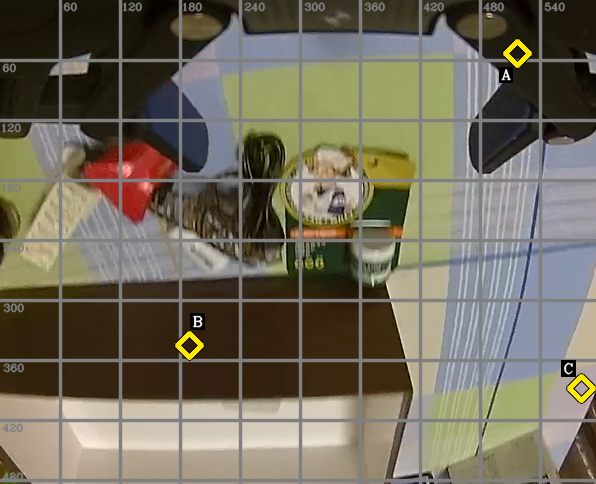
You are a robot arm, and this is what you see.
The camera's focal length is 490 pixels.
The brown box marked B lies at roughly 322 millimetres from the camera.
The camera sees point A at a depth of 66 millimetres.
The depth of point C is 486 millimetres.
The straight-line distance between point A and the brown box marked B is 295 millimetres.
